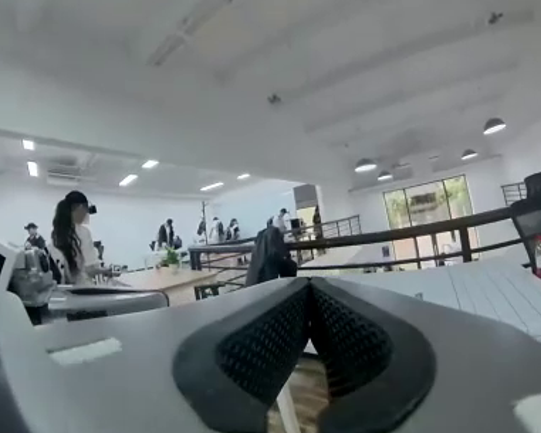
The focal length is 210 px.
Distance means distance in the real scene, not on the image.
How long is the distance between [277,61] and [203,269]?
2967 mm

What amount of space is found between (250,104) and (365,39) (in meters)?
2.134

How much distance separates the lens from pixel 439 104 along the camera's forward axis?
3310 mm

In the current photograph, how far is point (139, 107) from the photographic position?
2218mm

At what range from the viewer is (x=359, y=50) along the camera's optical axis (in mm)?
2268

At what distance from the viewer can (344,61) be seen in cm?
250.6

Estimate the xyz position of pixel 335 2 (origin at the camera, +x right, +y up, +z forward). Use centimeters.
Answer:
(63.6, 234.3, 155.3)

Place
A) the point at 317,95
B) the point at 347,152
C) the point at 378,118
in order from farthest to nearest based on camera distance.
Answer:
the point at 347,152, the point at 378,118, the point at 317,95

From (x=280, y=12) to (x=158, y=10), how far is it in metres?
1.317

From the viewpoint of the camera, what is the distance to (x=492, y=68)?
2.029m

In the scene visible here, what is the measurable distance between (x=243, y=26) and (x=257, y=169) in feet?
7.522

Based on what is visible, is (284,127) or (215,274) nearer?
(215,274)

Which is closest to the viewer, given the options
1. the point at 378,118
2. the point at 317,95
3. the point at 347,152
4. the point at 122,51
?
the point at 122,51

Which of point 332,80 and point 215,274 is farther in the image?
point 332,80

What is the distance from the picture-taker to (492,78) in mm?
2258

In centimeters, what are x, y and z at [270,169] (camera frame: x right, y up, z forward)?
(-1.3, 87.3, 399.5)

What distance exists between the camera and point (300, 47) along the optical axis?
2277mm

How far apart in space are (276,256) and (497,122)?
14.629 feet

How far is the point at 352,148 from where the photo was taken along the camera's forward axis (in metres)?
5.169

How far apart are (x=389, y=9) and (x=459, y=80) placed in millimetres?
2378

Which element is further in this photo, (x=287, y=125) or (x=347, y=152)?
(x=347, y=152)

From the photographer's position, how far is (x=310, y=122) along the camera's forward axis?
4.232m

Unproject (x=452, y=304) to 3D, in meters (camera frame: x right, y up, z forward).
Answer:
(0.669, -0.380, 0.646)
